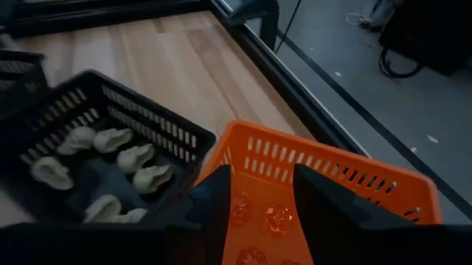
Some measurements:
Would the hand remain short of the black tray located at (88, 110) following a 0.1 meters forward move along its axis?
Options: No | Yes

Yes

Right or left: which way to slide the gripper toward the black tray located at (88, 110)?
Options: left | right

left

